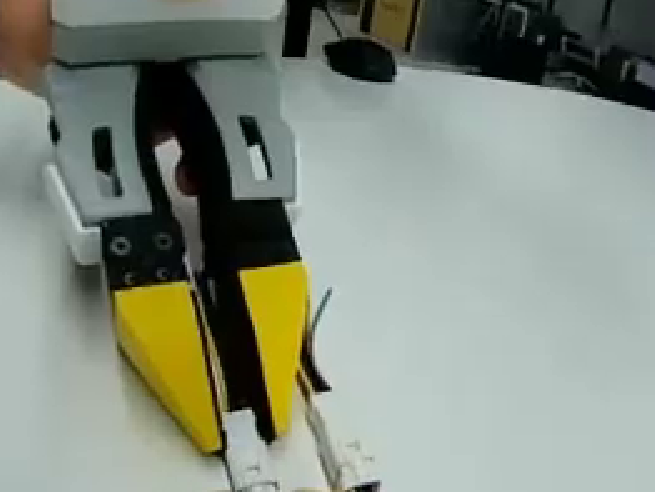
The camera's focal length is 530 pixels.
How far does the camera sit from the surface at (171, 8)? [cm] roughly 14.6 centimetres
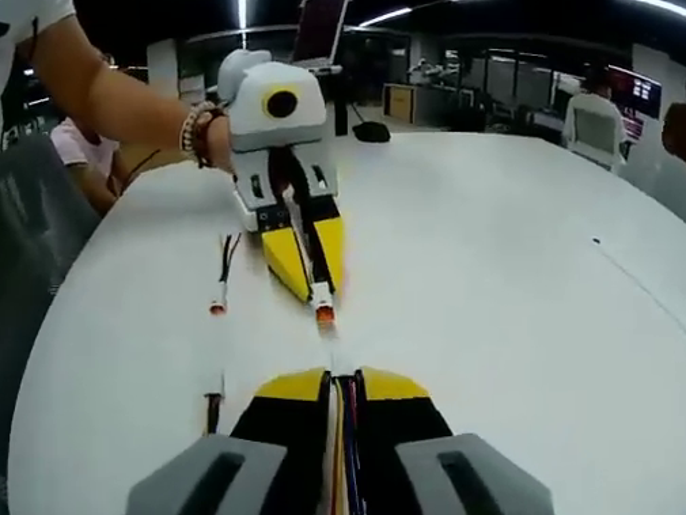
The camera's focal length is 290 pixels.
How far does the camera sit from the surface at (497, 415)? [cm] roughly 11.8 centimetres
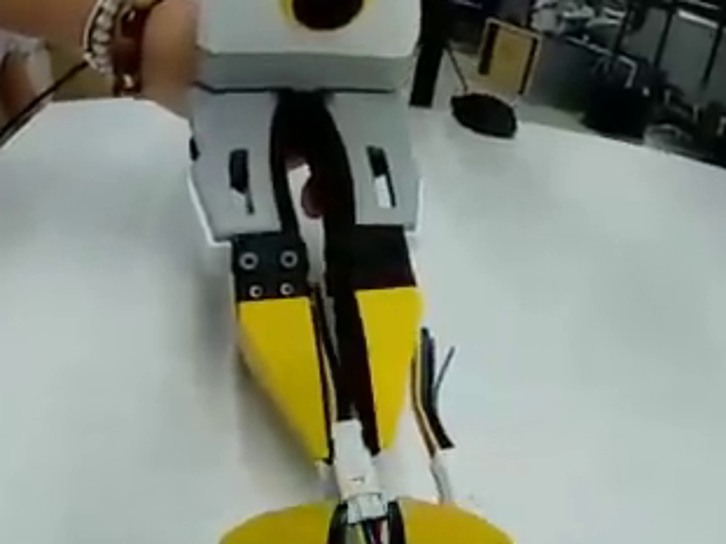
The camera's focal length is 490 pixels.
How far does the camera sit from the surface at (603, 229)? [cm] roughly 36.3 centimetres
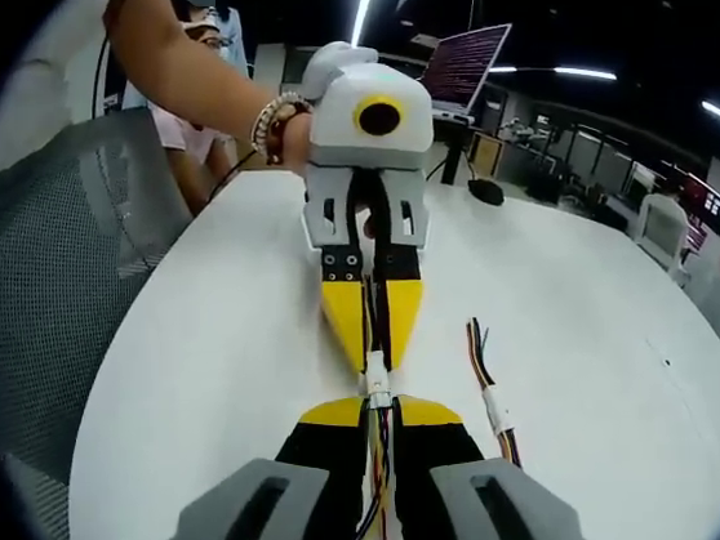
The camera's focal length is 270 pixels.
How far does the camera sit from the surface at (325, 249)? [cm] roughly 15.0 centimetres
